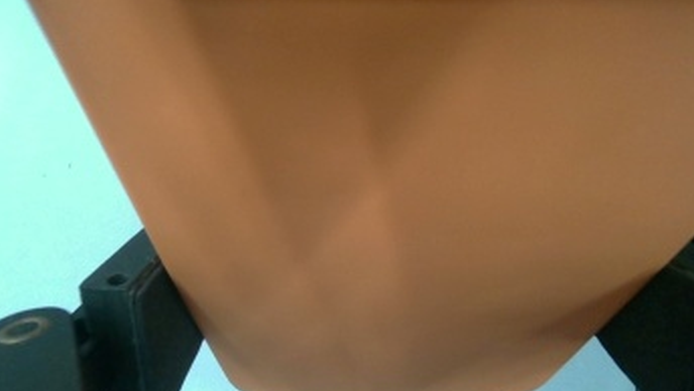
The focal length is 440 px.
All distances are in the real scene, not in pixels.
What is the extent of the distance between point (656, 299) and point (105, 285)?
0.082 m

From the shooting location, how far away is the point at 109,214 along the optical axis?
154 millimetres

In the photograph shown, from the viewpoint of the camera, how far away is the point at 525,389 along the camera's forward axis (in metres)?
0.101

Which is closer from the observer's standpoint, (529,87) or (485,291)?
(529,87)

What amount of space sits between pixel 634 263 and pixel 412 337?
0.037 metres

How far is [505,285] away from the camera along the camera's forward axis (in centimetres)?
6.6

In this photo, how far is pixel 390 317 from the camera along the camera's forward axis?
0.240ft

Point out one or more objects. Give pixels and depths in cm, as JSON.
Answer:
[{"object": "case", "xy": [404, 202], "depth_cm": 5.2}]

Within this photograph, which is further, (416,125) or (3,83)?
(3,83)

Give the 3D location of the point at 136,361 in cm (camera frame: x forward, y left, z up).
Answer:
(6.6, 3.2, -2.5)

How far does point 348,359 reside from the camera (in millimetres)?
86

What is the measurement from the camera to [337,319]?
74 mm

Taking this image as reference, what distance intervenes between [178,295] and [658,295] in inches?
2.99

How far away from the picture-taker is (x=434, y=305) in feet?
0.230

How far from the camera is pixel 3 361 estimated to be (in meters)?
0.055

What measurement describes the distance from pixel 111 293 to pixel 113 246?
0.101m

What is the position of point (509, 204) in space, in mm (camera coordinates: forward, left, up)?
(52, -19, -1)

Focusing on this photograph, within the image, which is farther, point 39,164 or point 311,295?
point 39,164
